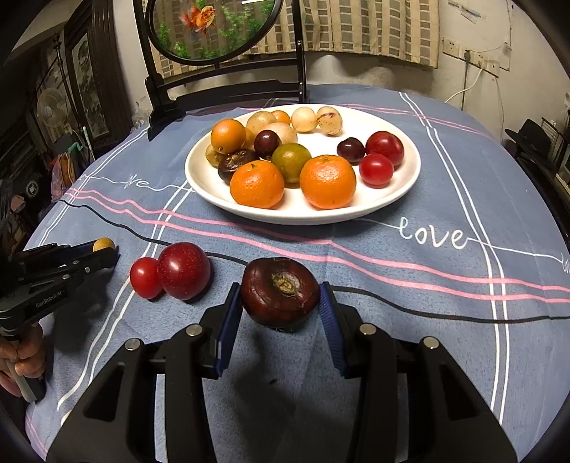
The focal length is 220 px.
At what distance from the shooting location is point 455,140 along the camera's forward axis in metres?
0.24

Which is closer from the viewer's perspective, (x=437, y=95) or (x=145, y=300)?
(x=145, y=300)

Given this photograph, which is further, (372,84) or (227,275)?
(372,84)

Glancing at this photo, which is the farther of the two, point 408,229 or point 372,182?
point 372,182

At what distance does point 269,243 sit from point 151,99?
478 mm

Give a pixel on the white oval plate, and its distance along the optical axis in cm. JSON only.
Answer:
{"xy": [406, 185], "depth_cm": 15.0}

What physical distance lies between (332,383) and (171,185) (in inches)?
10.08

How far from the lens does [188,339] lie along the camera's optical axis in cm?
6.9

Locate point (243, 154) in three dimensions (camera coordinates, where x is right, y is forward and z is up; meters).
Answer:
(-0.039, 0.208, 0.079)

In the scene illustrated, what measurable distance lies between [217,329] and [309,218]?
0.09 metres

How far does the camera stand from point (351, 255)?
0.15 m

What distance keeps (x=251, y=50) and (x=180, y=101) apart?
21.57 inches

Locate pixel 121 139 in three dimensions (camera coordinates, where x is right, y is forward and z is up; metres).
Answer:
(-1.111, 1.111, 0.644)

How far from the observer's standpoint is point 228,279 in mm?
154

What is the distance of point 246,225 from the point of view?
185 mm

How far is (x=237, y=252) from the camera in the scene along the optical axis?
0.552 feet

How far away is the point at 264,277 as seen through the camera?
4.35 inches

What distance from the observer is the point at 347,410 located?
0.281 ft

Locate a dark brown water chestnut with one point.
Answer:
(280, 291)
